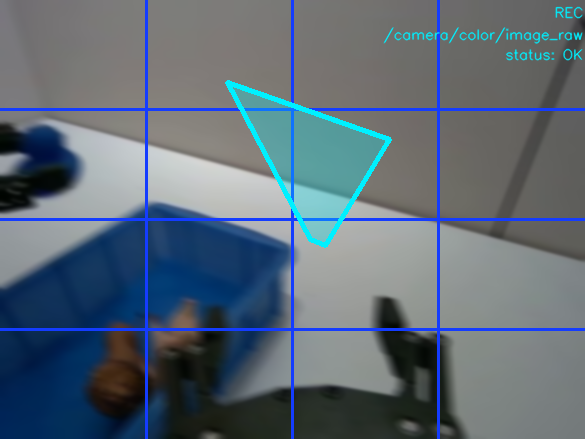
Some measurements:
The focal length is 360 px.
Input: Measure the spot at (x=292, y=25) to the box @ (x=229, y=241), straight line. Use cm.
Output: They're about 30.6 cm apart.
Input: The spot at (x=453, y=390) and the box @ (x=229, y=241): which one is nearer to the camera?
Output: Going with the spot at (x=453, y=390).
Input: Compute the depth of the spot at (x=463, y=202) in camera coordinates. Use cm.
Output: Somewhere near 47.5 cm.
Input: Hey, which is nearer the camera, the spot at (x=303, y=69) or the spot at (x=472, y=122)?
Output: The nearer one is the spot at (x=472, y=122).
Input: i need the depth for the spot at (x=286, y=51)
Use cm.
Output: It's roughly 49.0 cm from the lens.
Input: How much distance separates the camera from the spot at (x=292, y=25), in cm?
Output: It's about 47.0 cm away.
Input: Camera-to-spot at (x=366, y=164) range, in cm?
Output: 51.7 cm or so.
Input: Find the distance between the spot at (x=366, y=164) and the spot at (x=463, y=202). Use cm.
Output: Approximately 13.9 cm.
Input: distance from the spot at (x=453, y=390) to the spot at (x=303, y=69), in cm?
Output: Looks like 41.6 cm.
